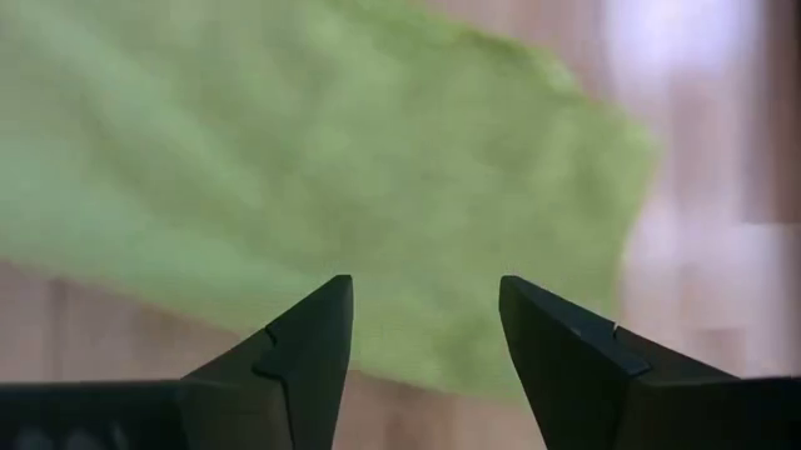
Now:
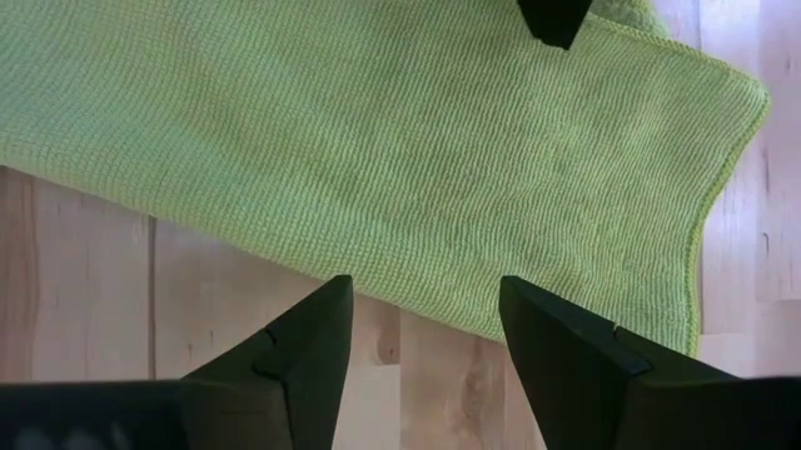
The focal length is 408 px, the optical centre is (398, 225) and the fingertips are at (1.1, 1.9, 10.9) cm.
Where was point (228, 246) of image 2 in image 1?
[145, 307]
